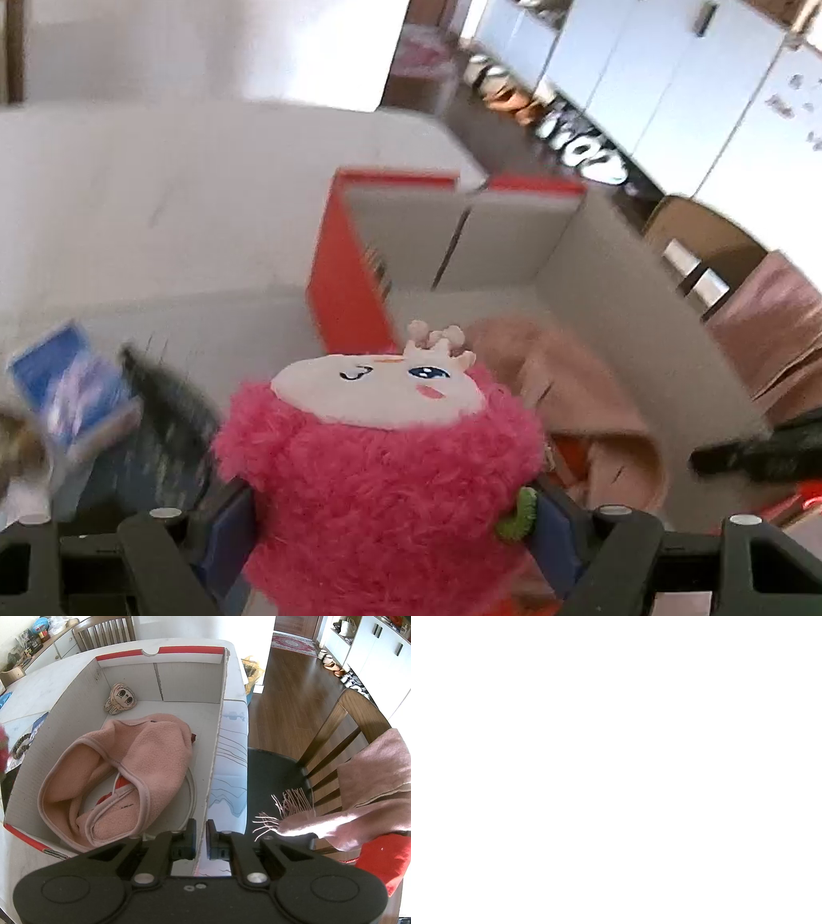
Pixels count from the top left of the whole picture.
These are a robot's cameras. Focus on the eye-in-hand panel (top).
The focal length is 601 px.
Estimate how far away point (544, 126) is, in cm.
242.1
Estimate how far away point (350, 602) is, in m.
0.12
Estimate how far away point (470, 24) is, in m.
2.87
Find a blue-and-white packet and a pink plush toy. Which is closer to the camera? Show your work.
Blue-and-white packet: pixel (74, 390), depth: about 30.4 cm
Pink plush toy: pixel (384, 498), depth: about 11.9 cm
Depths: 11.9 < 30.4
Answer: pink plush toy
